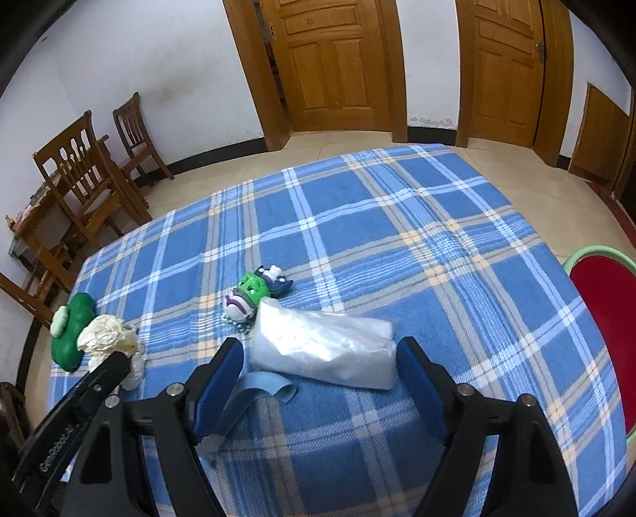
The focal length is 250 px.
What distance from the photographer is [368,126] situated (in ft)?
5.08

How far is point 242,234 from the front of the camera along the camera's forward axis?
0.666 feet

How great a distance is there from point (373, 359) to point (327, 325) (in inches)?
1.02

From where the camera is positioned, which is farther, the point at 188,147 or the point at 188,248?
the point at 188,147

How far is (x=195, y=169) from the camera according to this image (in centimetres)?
178.5

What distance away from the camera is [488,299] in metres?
0.12

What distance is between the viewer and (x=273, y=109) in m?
1.44

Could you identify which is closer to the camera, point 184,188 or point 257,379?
point 257,379

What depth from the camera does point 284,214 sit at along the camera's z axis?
20.7 cm

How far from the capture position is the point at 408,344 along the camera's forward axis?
9.9cm

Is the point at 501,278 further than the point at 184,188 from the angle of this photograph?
No

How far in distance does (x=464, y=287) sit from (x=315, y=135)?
1.90 metres

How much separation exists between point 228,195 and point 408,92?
1490 mm

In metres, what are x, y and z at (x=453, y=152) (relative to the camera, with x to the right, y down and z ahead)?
(0.163, -0.150, 0.236)

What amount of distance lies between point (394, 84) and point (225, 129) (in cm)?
121.8

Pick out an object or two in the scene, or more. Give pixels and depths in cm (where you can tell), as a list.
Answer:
- red stool (604, 302)
- blue plaid tablecloth (397, 222): 17.7 cm

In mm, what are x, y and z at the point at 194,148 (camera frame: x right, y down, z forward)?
(-1022, -1053, 1616)

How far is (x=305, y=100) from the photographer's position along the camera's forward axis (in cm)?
152.1
